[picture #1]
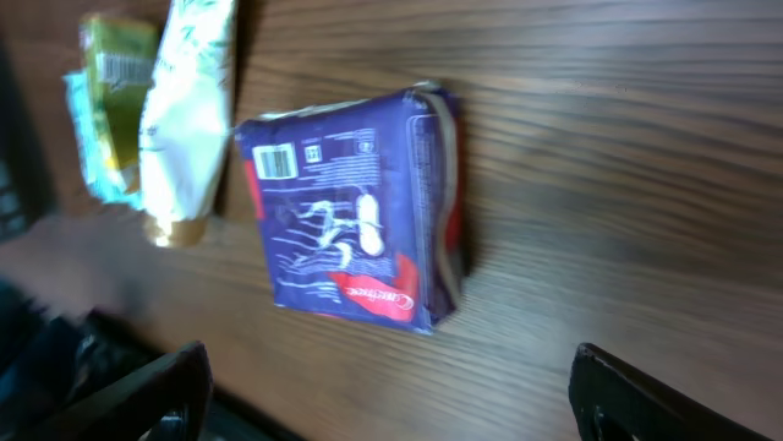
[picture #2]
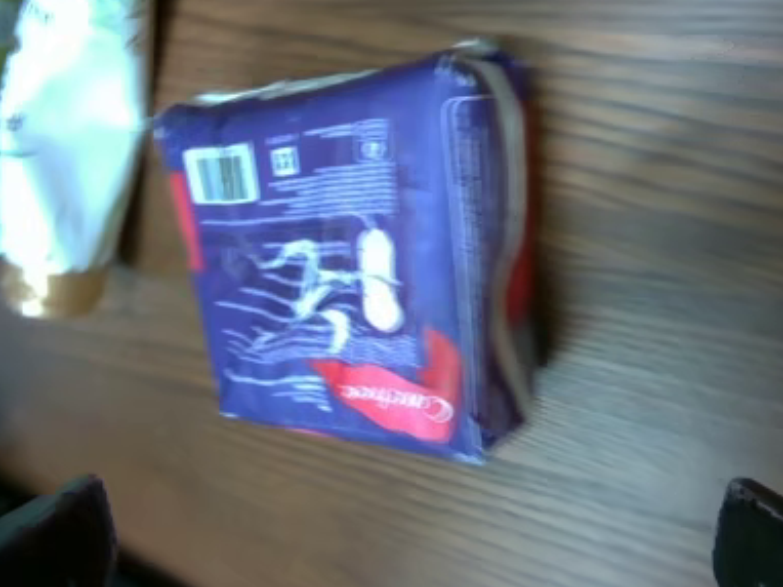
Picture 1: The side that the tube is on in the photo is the left.
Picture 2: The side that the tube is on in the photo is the left.
